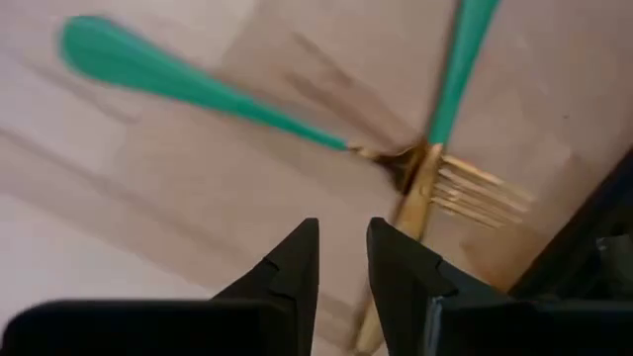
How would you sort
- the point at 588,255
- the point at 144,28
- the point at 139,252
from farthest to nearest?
the point at 588,255
the point at 139,252
the point at 144,28

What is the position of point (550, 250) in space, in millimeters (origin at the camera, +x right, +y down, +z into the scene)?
(135, 42, 182)

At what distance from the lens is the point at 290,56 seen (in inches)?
5.30

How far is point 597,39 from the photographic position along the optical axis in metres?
0.16

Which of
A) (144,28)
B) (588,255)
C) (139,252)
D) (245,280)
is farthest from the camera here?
(588,255)

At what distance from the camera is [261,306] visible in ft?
0.11

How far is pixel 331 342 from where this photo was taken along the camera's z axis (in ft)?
0.60

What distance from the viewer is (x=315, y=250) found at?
0.08 meters

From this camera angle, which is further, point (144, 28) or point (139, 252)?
point (139, 252)

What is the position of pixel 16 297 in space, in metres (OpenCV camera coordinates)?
(-0.135, 0.054, 0.144)

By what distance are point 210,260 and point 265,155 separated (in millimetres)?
58

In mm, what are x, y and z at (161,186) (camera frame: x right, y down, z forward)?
(-67, 4, 140)

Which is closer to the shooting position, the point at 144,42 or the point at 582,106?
the point at 144,42

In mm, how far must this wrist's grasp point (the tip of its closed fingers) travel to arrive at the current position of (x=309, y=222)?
19

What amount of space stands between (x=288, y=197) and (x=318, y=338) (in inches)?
3.42

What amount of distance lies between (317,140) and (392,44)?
0.176 ft

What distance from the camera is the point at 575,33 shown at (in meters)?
0.15

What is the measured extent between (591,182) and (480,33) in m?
0.11

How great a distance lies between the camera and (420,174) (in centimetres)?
16.0

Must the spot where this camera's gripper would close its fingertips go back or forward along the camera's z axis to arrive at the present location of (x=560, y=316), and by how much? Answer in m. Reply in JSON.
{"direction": "back", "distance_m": 0.075}

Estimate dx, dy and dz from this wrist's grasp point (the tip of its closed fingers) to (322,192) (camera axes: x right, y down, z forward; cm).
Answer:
(-0.7, -1.1, 4.5)

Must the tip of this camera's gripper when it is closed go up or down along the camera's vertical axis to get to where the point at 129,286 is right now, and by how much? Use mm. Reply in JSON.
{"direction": "down", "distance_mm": 34}

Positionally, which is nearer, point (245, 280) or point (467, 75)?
point (245, 280)

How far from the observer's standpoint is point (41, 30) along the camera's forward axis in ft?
0.38

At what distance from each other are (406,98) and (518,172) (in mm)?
79

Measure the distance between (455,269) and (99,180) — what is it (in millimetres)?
140

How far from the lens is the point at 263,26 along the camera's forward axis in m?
0.13
